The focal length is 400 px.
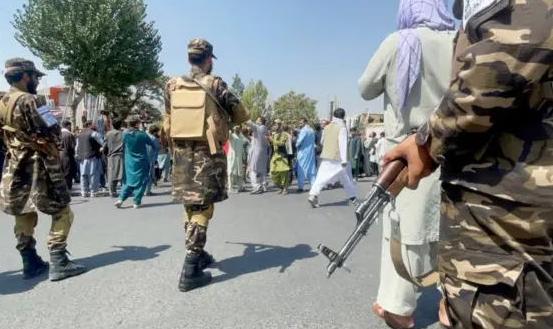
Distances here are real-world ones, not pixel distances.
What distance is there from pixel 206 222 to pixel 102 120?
41.6 feet

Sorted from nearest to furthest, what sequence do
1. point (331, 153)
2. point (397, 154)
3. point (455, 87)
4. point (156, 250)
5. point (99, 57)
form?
point (455, 87)
point (397, 154)
point (156, 250)
point (331, 153)
point (99, 57)

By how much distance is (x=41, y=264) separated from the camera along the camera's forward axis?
11.7ft

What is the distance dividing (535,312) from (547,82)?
0.66m

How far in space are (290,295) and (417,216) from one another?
3.85 ft

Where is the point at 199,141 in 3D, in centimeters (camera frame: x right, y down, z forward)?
(-62, -19, 327)

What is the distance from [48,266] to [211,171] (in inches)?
70.6

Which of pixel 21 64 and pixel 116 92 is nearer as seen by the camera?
pixel 21 64

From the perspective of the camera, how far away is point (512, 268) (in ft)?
3.68

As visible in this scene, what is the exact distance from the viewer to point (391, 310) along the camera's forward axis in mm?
2359

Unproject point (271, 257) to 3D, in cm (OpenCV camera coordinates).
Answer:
(-5, 91, 392)

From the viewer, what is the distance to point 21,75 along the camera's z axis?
11.4 feet

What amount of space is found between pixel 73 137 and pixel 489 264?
1019 cm

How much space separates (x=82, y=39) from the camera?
21047 mm

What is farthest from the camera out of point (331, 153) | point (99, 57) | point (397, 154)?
point (99, 57)

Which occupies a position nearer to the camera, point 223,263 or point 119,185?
point 223,263

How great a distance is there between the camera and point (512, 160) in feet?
3.77

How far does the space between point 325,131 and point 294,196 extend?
188 centimetres

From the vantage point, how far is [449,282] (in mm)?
1259

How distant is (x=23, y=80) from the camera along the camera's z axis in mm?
3496

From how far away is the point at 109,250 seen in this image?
426 cm

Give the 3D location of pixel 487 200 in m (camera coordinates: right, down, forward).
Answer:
(0.63, 0.11, 1.18)

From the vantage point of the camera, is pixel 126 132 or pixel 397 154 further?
pixel 126 132
